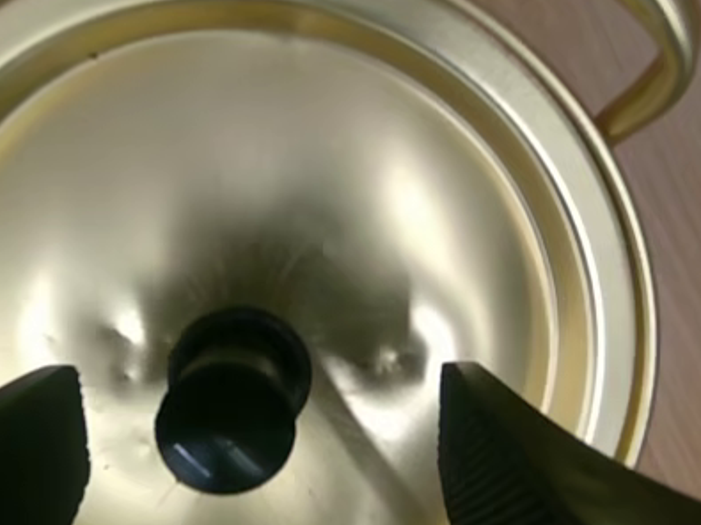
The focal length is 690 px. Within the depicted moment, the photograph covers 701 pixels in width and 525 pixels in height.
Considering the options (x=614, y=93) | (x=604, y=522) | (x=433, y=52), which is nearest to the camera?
(x=604, y=522)

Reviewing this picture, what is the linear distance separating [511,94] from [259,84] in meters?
0.048

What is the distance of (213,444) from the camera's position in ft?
0.370

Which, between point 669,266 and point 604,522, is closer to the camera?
point 604,522

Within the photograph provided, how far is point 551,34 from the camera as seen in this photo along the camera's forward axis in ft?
0.635

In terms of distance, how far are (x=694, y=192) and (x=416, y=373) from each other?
11.8 cm

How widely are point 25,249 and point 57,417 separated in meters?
0.039

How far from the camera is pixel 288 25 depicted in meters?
0.128

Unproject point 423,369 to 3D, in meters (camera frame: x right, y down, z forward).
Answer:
(0.015, 0.022, 0.144)

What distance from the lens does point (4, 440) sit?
0.327 feet

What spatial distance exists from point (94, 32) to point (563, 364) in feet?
0.371

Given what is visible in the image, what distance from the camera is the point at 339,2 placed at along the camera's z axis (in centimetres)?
12.4

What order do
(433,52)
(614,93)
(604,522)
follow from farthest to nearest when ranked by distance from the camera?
(614,93), (433,52), (604,522)

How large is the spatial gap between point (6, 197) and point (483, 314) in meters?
0.098

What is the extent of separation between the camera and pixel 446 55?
0.126 meters

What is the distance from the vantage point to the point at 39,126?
13.2 cm

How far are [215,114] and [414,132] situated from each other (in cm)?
3.9

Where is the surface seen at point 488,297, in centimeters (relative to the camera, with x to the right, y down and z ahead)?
(2.8, 0.7, 14.1)

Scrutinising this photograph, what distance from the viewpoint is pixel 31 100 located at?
0.424 feet

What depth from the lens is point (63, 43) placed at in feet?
0.410

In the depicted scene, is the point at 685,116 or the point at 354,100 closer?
the point at 354,100

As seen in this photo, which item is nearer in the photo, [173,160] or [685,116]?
[173,160]

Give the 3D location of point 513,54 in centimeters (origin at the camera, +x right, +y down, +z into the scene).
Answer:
(3.0, -3.9, 12.6)
